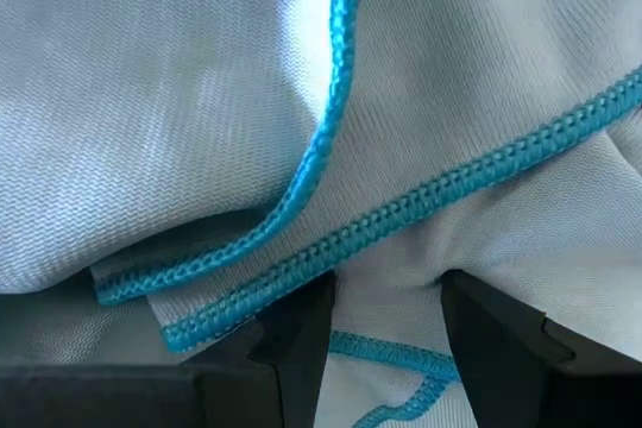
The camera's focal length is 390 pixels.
Question: the move, not forward, that aims the claw at the light blue towel near (x=383, y=257) in centimetres? Use a full sentence.
Answer: To point right at the light blue towel near (x=383, y=257), I need to shift 0.3 cm to the left and 1.5 cm up.

Question: Are my fingertips within 3 cm of the cloth near (x=386, y=285)?
Answer: Yes

